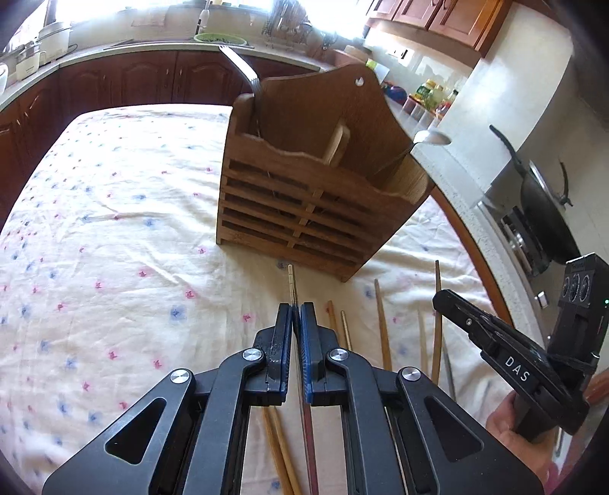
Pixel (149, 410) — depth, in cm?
4.5 centimeters
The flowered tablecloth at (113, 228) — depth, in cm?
18.2 centimeters
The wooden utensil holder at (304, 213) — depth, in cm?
17.5 centimeters
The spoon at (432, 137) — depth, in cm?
15.9 centimeters
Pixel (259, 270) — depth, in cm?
21.4 centimeters
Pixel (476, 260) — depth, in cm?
37.5 centimeters
